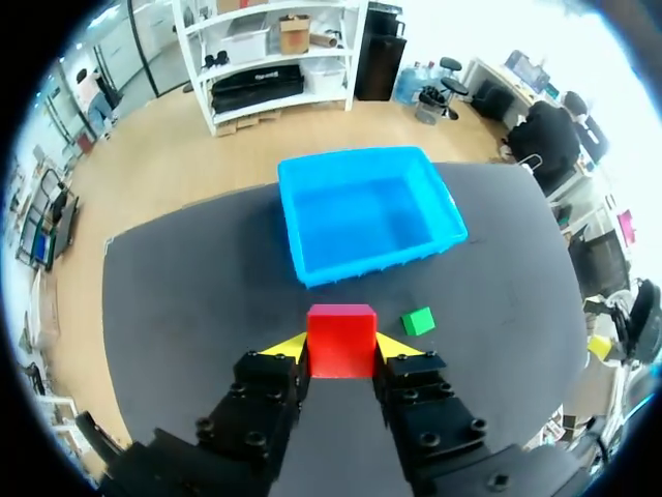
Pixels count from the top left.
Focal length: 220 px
Depth-wise, the point at (x=368, y=389) or the red cube seen at (x=341, y=340): which comes first? The red cube seen at (x=341, y=340).
What's the depth to the point at (x=239, y=175)? Use m. 1.195 metres.
How far back from the lens is the blue plastic box seen at (x=352, y=267)? Use m. 0.229 metres.
I'm trying to figure out if the point at (x=193, y=363) or the point at (x=215, y=171) is closer to the camera. Which? The point at (x=193, y=363).
If I'm looking through this camera, how far away is the point at (x=321, y=66)? Use m. 1.186 metres.
